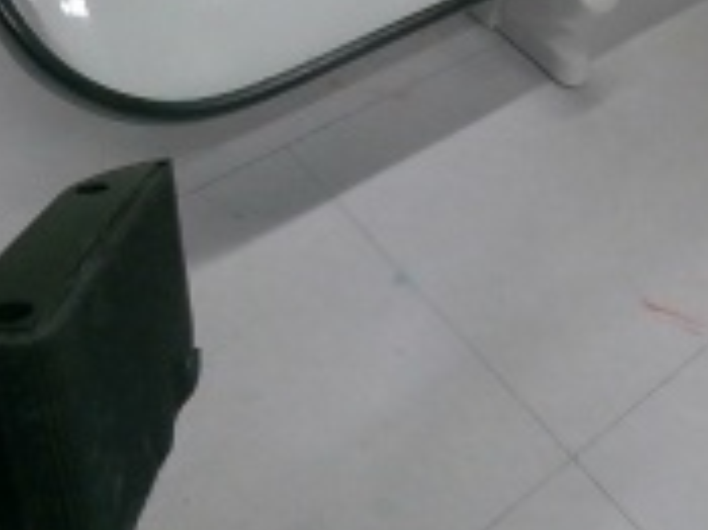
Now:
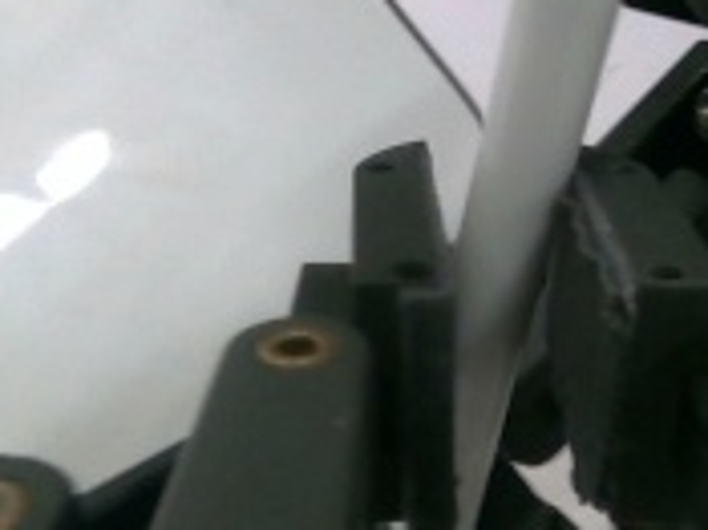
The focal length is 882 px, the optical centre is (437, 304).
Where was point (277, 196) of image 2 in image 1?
out of view
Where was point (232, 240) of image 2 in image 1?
out of view
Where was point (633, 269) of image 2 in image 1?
on the gripper
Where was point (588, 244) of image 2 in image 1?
on the gripper
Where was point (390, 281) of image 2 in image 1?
on the gripper
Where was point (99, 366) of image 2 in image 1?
out of view
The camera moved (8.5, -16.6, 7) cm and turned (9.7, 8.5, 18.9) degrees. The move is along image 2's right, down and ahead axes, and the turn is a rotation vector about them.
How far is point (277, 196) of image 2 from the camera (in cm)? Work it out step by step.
Match in image 1: out of view, so can't triangulate
Depth by eye ≈ 24.9 cm
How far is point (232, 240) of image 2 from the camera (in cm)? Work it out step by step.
Match in image 1: out of view, so can't triangulate
Depth by eye ≈ 23.6 cm
